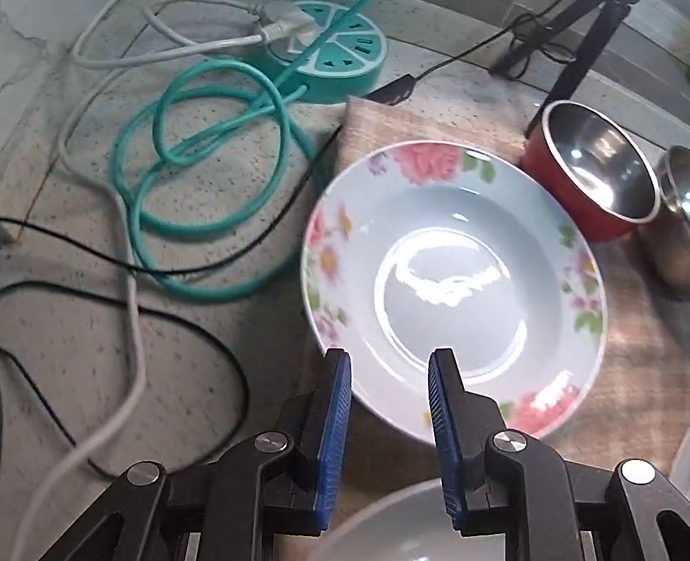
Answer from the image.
Between the point at column 565, row 115 and the point at column 685, row 449, the one that comes first in depth is the point at column 685, row 449.
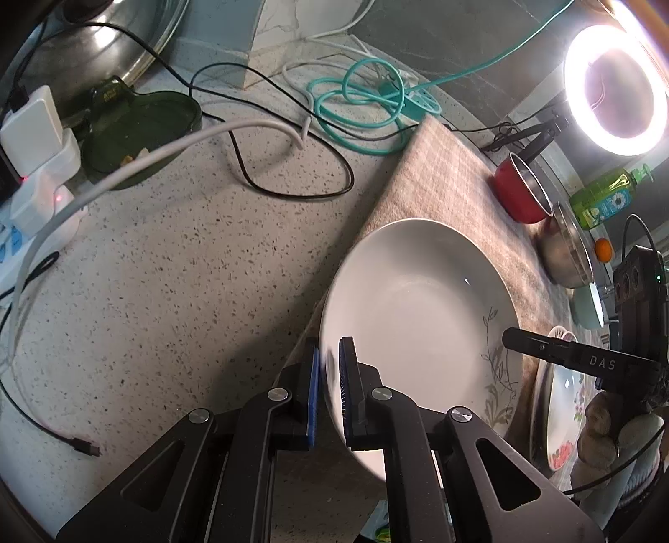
Between the point at column 265, row 72 and the point at column 348, row 422, the one that comes first in depth is the point at column 348, row 422.
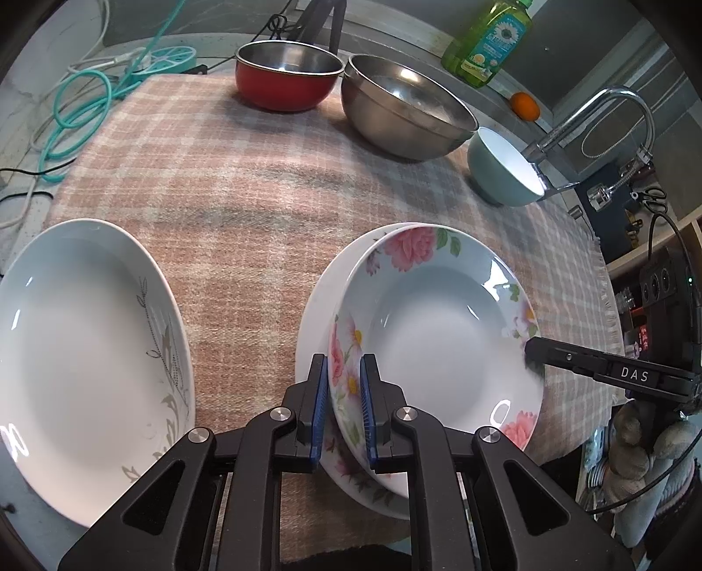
Between the point at column 277, row 473 and the point at column 199, row 410, the one that comes first in depth is the point at column 277, row 473.
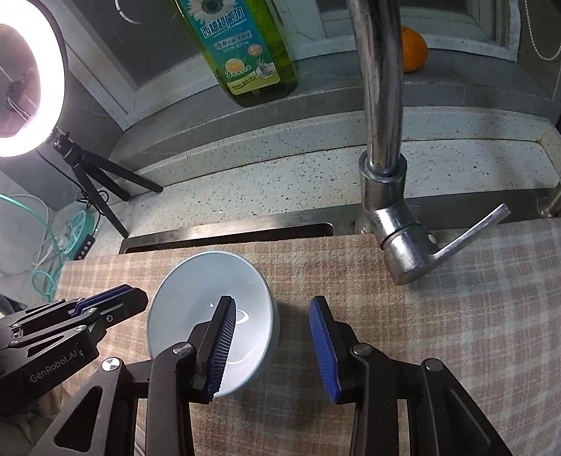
Between the point at column 152, row 203 and the point at column 228, row 426, the one that comes first in depth is the point at column 228, row 426.
